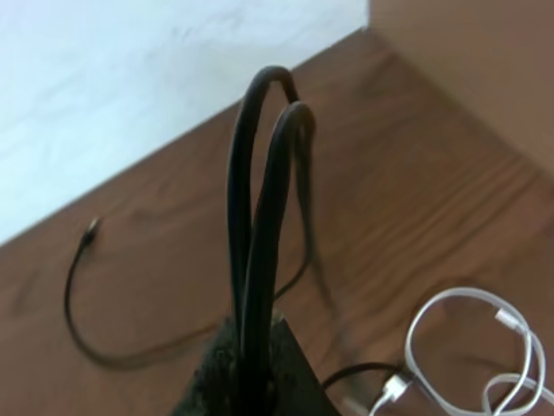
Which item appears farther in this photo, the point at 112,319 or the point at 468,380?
the point at 112,319

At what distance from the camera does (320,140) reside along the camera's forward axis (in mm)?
527

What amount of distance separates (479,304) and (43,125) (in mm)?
464

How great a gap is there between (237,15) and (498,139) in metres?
0.317

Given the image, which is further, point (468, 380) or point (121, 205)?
point (121, 205)

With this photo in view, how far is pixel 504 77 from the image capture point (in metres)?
0.450

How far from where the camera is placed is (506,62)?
1.435 ft

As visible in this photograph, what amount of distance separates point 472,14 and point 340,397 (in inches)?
15.23

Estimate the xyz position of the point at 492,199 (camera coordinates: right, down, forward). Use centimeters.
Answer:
(22.0, -0.8, 46.5)

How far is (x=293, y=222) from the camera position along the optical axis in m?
0.483

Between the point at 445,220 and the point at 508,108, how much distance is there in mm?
133

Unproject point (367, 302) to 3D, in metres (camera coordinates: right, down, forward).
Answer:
(0.087, 0.091, 0.433)

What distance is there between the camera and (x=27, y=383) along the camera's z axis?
1.429 ft

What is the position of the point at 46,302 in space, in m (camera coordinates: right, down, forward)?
(-0.263, 0.107, 0.476)

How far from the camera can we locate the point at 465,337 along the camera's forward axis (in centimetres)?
40.8

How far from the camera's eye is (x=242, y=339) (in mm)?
85

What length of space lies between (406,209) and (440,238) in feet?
0.147

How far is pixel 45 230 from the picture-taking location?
52.0 centimetres

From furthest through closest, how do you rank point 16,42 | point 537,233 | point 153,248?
point 153,248
point 537,233
point 16,42

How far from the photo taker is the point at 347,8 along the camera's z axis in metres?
0.561

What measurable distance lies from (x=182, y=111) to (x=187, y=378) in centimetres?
30.6

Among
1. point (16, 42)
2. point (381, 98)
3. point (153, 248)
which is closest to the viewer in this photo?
point (16, 42)

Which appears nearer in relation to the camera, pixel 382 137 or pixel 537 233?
pixel 537 233
